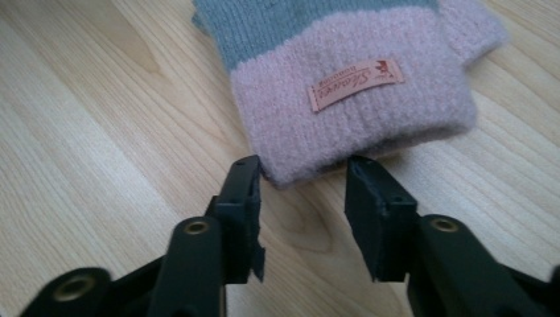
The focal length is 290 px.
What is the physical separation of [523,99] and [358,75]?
3.45 inches

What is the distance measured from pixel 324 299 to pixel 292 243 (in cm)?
2.5

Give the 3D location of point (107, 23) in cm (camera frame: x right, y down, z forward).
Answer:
(-9.4, -7.4, 15.5)

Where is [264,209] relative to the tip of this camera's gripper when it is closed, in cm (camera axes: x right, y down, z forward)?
(-1.5, 1.6, 1.2)

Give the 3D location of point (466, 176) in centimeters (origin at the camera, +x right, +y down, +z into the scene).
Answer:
(8.1, 0.8, 12.3)

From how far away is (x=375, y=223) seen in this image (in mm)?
72

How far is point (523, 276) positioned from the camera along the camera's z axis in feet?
0.20

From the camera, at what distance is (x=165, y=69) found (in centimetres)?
14.5

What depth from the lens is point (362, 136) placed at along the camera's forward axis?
0.322 feet

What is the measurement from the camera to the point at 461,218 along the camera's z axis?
0.12 metres

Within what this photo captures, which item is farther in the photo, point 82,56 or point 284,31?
point 82,56

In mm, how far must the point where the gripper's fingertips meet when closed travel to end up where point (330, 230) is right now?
28

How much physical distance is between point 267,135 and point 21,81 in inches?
5.58

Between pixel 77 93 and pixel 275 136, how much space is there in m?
0.11

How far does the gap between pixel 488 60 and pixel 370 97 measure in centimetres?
8.1

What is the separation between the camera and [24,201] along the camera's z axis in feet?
0.44

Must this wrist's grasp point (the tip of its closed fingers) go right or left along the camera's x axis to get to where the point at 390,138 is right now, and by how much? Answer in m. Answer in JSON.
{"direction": "right", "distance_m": 0.028}

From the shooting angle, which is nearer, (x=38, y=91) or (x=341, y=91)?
(x=341, y=91)

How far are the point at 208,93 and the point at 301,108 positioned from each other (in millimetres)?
57

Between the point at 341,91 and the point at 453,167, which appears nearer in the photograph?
the point at 341,91

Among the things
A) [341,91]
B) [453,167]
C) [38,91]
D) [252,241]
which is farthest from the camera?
[38,91]

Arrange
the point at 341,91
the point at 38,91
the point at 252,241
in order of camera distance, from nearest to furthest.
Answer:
the point at 252,241 → the point at 341,91 → the point at 38,91

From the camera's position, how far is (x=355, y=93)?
0.10 metres

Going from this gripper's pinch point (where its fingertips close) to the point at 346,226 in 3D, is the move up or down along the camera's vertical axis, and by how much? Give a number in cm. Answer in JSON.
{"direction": "down", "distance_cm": 2.2}

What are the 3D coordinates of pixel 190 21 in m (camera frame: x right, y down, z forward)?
(-0.047, -0.072, 0.151)

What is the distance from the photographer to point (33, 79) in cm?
15.0

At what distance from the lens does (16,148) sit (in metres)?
0.14
